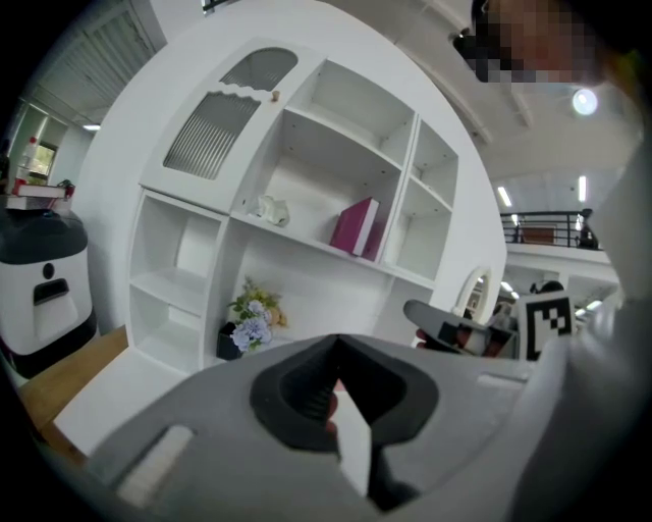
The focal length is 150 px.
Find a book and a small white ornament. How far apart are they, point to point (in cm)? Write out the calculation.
Book: at (357, 226), depth ≈ 41.2 cm
Small white ornament: at (270, 209), depth ≈ 43.1 cm
Gap across the image ≈ 26.0 cm
Depth gap = 43.1 − 41.2 = 1.9 cm
Straight-line distance = √(gap across the image² + depth gap²) = √(26.0² + 1.9²) = 26.1 cm
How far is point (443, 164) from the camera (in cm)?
59.0
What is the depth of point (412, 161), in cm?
43.0
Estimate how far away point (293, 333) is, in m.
0.633
